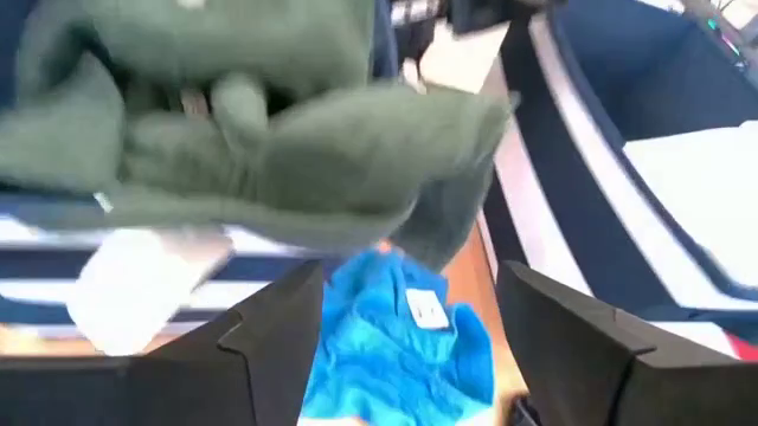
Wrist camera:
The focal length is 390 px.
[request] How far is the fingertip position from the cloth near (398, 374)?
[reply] 11.8in
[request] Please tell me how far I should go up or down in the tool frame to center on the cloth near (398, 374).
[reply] down 8.8in
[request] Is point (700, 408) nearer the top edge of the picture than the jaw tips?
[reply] no
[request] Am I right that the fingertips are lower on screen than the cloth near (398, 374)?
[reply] no
